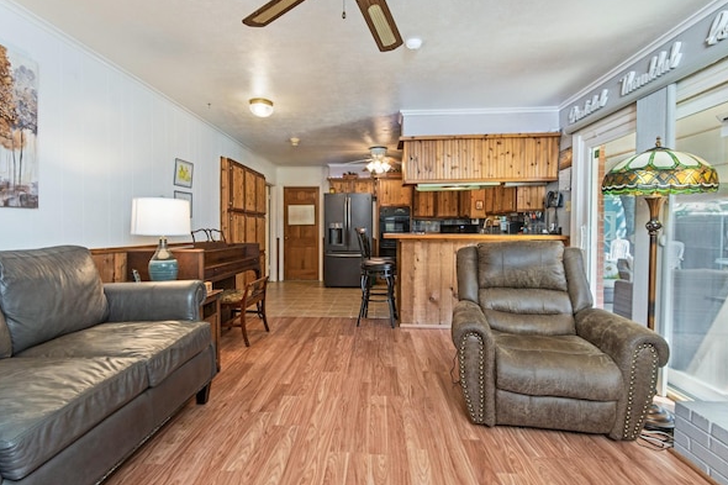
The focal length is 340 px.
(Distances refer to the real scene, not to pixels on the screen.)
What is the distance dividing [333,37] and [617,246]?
10.0ft

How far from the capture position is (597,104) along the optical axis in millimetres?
3095

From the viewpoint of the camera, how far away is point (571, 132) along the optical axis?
361cm

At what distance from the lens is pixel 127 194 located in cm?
291

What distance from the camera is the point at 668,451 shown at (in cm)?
173

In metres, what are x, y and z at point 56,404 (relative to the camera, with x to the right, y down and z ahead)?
(-1.03, 0.54, 1.13)

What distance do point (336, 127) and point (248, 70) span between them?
180 cm

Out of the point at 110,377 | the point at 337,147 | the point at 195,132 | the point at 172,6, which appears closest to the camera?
the point at 110,377

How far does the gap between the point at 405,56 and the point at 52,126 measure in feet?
8.23

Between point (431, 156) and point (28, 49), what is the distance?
348 cm

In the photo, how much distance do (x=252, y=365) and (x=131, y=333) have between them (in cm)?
109

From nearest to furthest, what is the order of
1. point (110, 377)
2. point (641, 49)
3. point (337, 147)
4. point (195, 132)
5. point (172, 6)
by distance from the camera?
1. point (110, 377)
2. point (172, 6)
3. point (641, 49)
4. point (195, 132)
5. point (337, 147)

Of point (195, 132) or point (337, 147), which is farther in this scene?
point (337, 147)

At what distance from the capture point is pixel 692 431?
1651 millimetres

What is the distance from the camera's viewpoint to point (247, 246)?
4.06 meters

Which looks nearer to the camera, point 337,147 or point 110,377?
point 110,377

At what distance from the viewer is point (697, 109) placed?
221cm

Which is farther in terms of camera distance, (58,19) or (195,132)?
(195,132)

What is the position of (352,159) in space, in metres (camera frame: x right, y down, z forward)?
(-0.23, -1.62, 6.62)

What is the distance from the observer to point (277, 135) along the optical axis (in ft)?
15.9

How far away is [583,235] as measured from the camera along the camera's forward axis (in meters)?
3.45

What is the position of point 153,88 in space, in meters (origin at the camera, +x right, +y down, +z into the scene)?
(-1.99, -1.46, 3.17)

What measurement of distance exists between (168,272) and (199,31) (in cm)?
169
